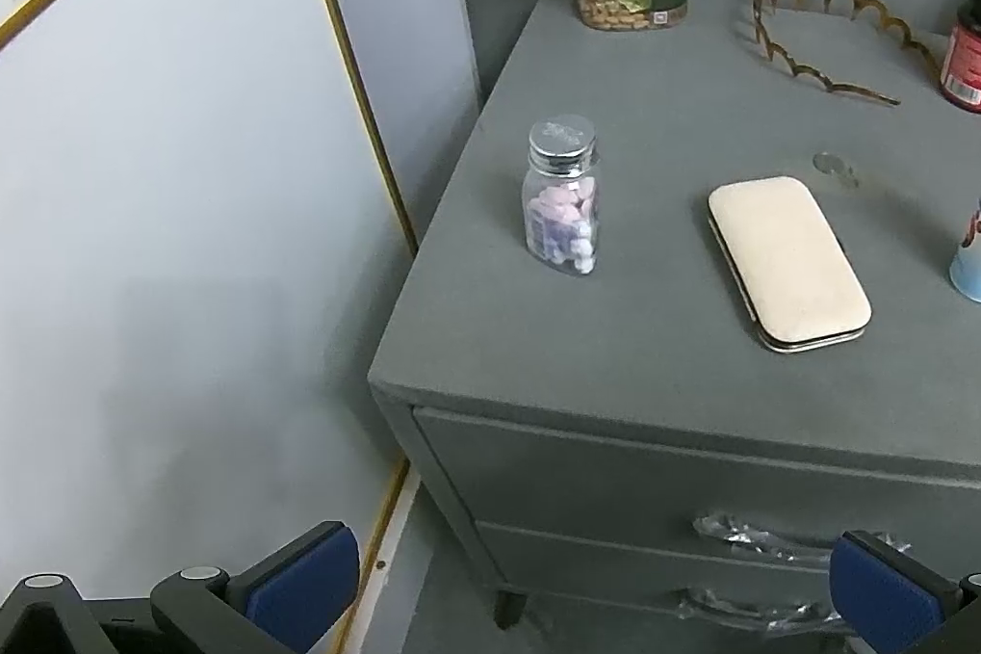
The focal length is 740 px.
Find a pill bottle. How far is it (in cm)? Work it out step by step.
Pixel: (563, 210)
Opposite edges: (521, 195), (597, 195)
Apparent size = 597 - 521 = 76 px
Real size ≈ 3.7 cm
Depth = focal length · real size / apparent size = 740 · 3.7 / 76 = 36.0 cm
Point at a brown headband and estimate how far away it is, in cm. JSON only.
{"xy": [823, 37], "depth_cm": 48.1}
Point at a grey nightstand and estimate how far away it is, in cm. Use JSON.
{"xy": [717, 393], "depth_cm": 33.5}
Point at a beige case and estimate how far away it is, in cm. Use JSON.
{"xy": [787, 263], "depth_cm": 35.7}
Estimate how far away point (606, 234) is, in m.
0.387
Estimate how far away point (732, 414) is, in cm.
32.9
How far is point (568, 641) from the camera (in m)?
0.791
